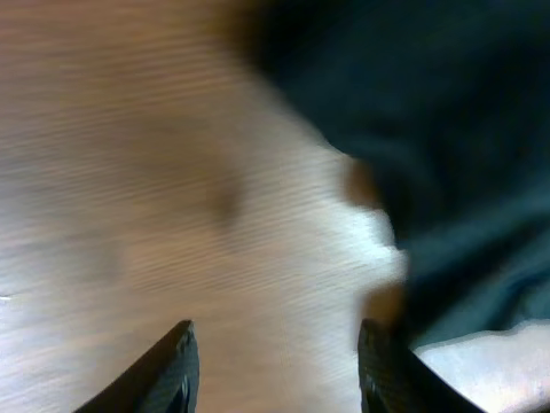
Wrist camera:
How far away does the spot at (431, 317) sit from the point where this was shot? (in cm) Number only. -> 16.2
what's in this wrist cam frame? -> A blurry close view of a brown wood-look surface with a dark, cloth-like item at the upper right and two black gripper tips at the bottom edge.
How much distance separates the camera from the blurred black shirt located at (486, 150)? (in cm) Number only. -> 12.3
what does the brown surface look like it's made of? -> It looks like wood or a wood-grain laminate.
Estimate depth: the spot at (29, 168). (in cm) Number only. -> 8.4
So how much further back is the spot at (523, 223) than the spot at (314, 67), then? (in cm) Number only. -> 5.5
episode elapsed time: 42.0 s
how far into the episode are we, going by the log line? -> 42.0 s
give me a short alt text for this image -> Gripper tips over a wood-grain surface beside dark fabric, out of focus.
